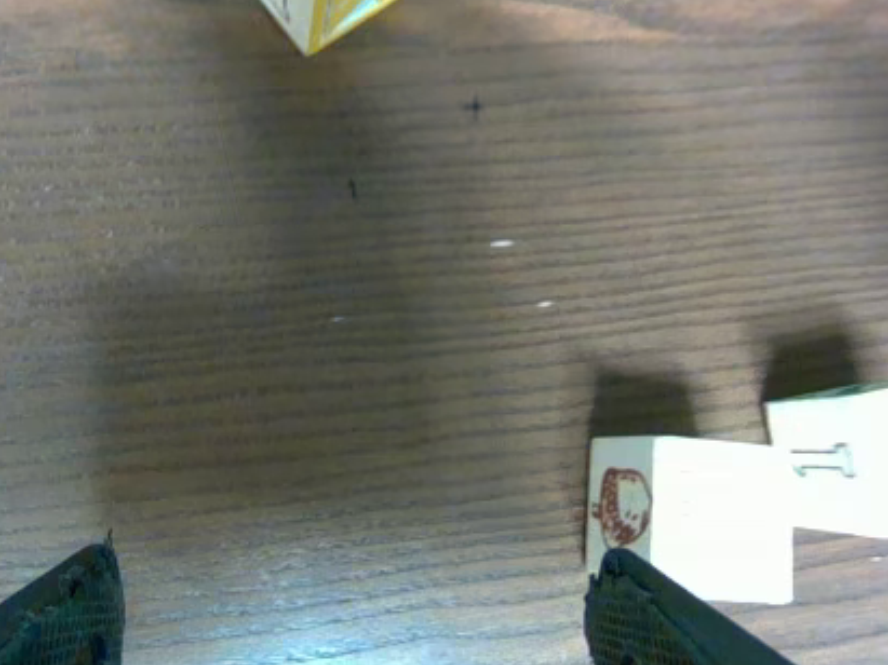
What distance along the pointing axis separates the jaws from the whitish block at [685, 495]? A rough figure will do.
~0.04 m

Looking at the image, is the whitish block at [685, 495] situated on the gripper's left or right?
right

